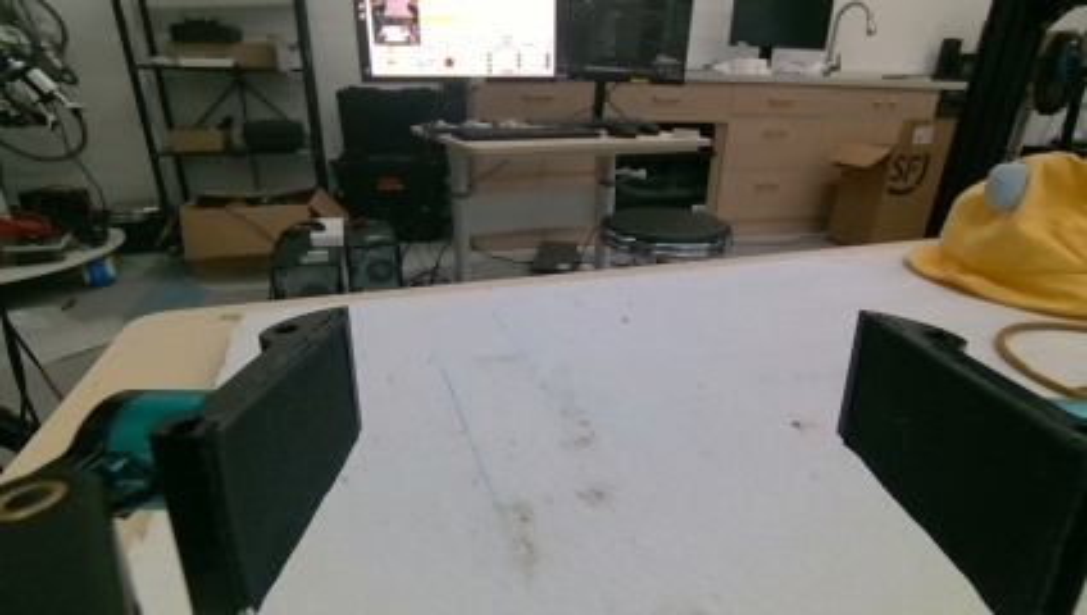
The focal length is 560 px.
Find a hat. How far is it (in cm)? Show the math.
Location: (1006, 254)
Opposite edges: (995, 167), (995, 301)
Size in pixels = 301 − 167 = 134 px
Actual size ≈ 12.1 cm
Depth = focal length × actual size / size in pixels = 560 × 12.1 / 134 = 50.6 cm
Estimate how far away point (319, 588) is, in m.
0.202
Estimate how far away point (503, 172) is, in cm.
255.4
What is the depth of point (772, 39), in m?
3.010
